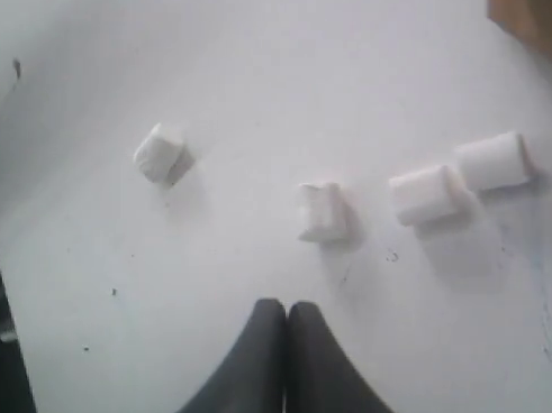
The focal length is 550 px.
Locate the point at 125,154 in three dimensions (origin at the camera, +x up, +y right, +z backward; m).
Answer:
(0.033, -0.096, -0.355)

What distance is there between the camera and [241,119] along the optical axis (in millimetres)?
319

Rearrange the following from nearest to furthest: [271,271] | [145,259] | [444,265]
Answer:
[444,265]
[271,271]
[145,259]

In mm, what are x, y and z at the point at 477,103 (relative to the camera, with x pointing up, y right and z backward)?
(48, 94, -258)

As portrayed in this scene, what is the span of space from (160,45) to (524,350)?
10.92 inches

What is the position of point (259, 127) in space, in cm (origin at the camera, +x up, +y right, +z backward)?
(4.5, -1.0, -31.2)

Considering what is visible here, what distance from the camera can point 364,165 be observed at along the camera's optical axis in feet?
0.91

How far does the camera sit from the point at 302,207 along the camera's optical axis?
0.914 feet

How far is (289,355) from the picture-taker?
95 millimetres

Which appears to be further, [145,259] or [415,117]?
[145,259]

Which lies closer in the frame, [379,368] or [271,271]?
[379,368]

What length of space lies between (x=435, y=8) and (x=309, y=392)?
24.7 cm

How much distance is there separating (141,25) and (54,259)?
16.6cm

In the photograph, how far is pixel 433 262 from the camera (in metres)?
0.25

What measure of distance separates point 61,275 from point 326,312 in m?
0.18

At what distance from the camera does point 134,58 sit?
1.220 feet

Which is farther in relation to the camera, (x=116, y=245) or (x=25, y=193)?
(x=25, y=193)

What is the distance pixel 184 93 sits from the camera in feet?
1.13

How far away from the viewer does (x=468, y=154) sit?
0.24 m

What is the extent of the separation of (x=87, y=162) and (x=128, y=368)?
0.454 feet

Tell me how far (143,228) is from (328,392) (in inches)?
10.48

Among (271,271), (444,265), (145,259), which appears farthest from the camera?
(145,259)

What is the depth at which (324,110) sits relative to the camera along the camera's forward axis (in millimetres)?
295
